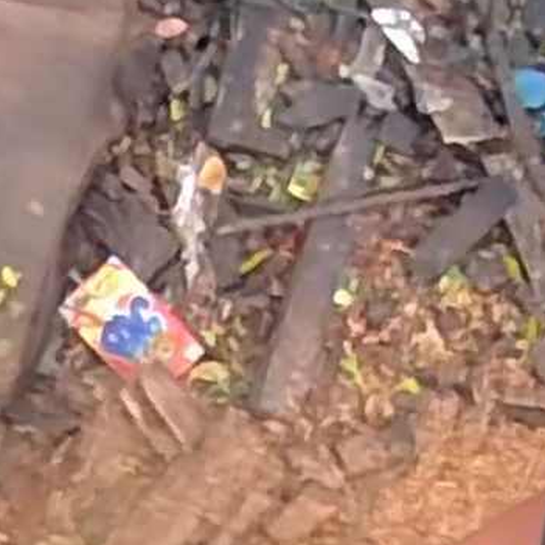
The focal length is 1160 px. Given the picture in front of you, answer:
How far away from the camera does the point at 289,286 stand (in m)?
1.399

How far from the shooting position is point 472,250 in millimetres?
1411

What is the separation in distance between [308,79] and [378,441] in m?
0.449

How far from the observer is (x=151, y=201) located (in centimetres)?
140.8

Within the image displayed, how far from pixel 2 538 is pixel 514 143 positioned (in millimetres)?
767

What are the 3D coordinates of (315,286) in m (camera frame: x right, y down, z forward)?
(0.053, 0.017, 1.393)

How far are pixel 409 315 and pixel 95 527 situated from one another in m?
0.441

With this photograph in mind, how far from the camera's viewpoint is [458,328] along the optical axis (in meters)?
1.386

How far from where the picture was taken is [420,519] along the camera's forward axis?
4.333 feet

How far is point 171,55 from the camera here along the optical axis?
1.448 m

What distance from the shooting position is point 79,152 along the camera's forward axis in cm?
130.7

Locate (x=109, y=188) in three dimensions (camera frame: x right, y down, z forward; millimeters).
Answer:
(-198, -102, 1416)

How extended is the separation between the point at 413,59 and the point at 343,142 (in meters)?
0.139

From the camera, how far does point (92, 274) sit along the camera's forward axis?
4.503 ft

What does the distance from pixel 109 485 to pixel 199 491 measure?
0.371 ft

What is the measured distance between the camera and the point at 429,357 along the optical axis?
4.522 feet

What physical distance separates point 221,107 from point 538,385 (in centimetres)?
50.7

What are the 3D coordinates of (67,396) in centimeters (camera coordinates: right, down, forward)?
(-24.0, 14.5, 137.2)
